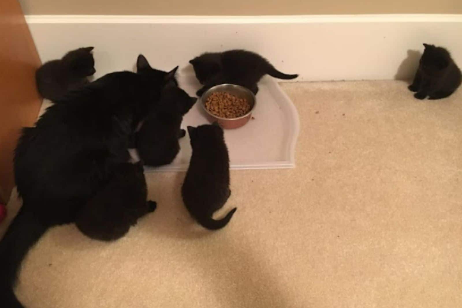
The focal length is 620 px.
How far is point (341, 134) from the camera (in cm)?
146.7
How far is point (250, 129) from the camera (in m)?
1.47
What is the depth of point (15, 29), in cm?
136.1
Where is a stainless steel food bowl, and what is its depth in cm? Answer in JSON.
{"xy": [236, 93], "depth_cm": 148.5}
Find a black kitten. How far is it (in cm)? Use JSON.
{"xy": [207, 176], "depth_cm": 122.2}
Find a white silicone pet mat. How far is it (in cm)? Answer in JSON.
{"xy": [248, 137], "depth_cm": 144.6}
